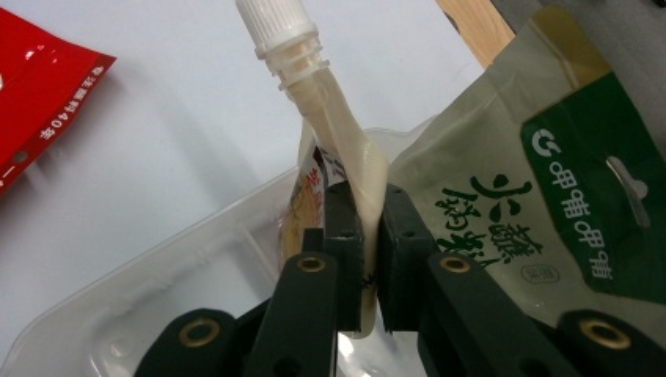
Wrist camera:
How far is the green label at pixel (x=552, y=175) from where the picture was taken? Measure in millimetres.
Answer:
133
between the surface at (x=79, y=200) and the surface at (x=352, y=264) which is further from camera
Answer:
surface at (x=79, y=200)
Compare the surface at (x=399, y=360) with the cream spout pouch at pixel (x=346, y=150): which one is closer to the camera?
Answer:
cream spout pouch at pixel (x=346, y=150)
